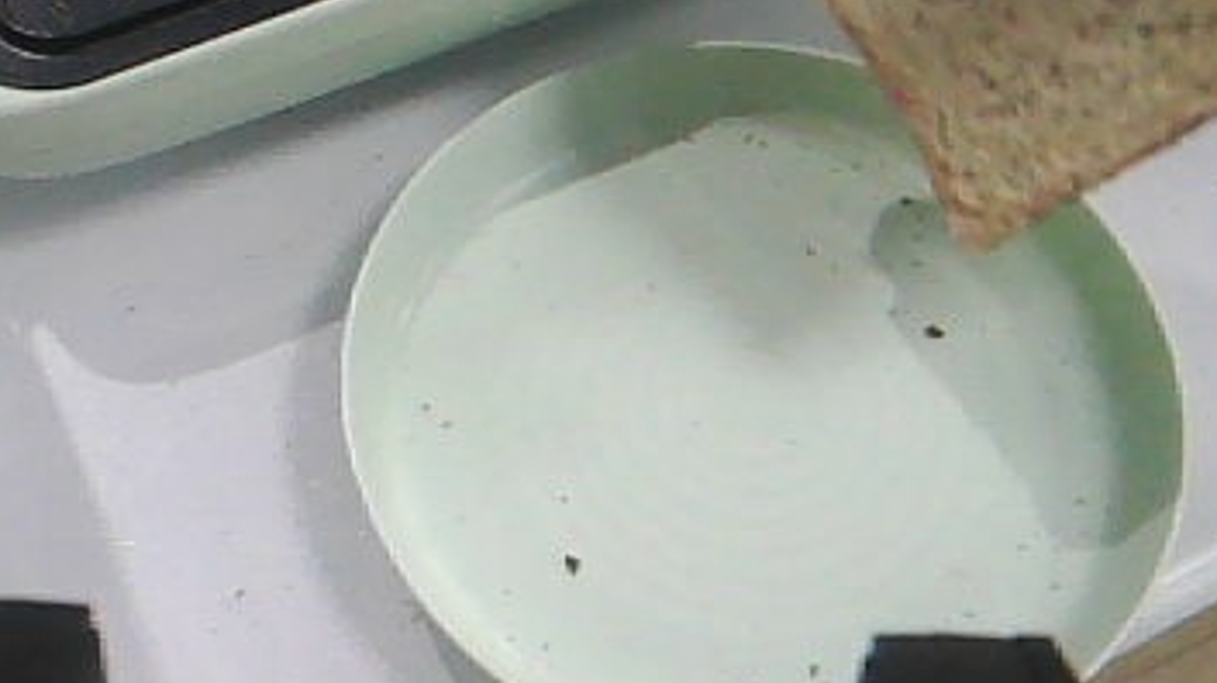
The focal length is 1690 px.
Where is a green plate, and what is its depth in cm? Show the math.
Position in the image: (705, 422)
Opposite edges: (402, 198), (1109, 648)
Size in pixels = sqrt((1109 - 402)^2 + (648 - 198)^2) = 838 px
Physical size ≈ 18.2 cm
Depth = focal length * physical size / size in pixels = 1690 * 18.2 / 838 = 36.7 cm
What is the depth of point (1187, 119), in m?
0.31
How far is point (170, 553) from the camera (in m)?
0.37
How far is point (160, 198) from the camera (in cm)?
41.7
